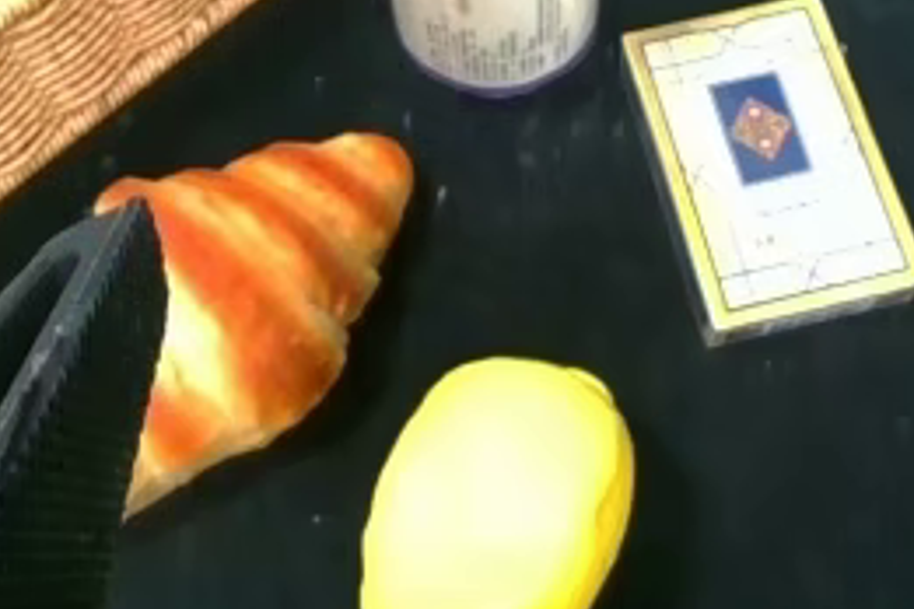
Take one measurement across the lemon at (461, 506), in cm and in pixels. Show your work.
Actual span ≈ 5.7 cm
Opposite edges: (379, 474), (610, 566)
Span in pixels = √((610 - 379)² + (566 - 474)²) = 249 px
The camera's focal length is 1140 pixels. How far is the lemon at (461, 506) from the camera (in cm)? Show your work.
Depth = focal length · actual span / span in pixels = 1140 · 5.7 / 249 = 26.1 cm
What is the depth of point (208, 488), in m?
0.312
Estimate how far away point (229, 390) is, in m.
0.288
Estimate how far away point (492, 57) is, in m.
0.332
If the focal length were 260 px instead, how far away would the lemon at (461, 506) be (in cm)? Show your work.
Depth = focal length · actual span / span in pixels = 260 · 5.7 / 249 = 6.0 cm
